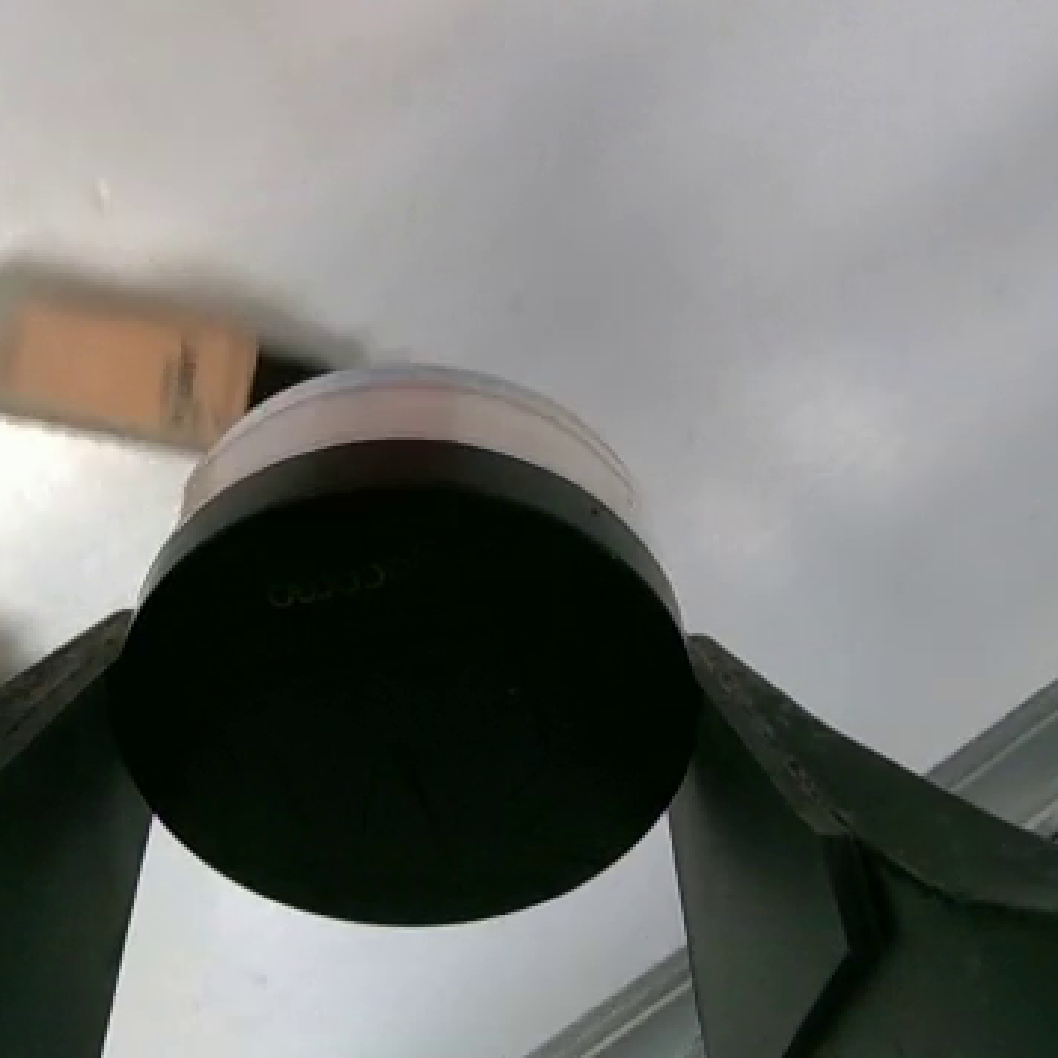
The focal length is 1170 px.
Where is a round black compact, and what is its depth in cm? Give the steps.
Position in the image: (393, 750)
Opposite edges: (310, 910), (538, 397)
Apparent size = sqrt((538 - 310)**2 + (910 - 397)**2) = 561 px
Physical size ~ 6.3 cm
Depth = focal length * physical size / apparent size = 1170 * 6.3 / 561 = 13.1 cm
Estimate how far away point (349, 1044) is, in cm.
35.2
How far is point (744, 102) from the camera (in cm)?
30.7
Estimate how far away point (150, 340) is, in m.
0.268
